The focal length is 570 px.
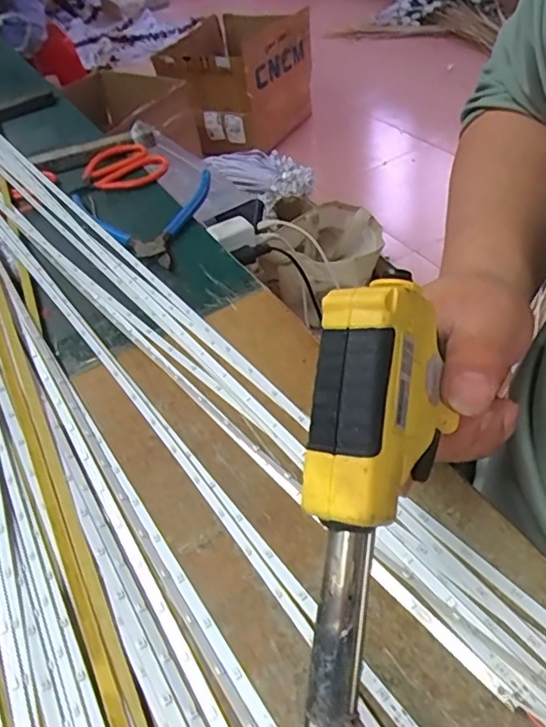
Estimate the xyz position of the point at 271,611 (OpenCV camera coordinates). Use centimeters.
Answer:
(-0.1, 11.1, 25.7)

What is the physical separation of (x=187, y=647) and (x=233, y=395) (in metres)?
0.140

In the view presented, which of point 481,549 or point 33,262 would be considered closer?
point 481,549

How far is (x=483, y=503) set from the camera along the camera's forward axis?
0.927ft

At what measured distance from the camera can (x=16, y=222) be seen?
48.4cm

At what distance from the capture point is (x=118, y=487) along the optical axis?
305 mm

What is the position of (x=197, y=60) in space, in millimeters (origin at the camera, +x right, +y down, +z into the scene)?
(-250, -1006, 1874)

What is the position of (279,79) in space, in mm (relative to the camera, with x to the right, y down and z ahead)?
(24, -994, 1973)

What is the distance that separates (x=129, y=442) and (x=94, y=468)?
0.026 m

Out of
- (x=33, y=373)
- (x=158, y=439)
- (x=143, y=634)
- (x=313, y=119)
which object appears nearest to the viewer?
(x=143, y=634)

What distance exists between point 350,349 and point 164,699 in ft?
0.525

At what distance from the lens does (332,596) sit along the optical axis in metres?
0.190

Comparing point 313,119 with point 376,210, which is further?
point 376,210

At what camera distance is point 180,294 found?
42.3cm

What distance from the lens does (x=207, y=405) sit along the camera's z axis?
33.5 centimetres

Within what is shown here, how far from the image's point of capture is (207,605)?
0.262 meters

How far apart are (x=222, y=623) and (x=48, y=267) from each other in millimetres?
310

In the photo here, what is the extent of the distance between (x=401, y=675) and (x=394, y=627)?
0.019m

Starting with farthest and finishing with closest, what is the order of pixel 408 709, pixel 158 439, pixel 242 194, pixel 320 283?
pixel 242 194
pixel 320 283
pixel 158 439
pixel 408 709

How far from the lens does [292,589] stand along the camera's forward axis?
262 millimetres

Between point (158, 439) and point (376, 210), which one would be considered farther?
point (376, 210)

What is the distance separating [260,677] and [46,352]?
0.795 feet

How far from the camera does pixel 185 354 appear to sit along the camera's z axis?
0.370 meters
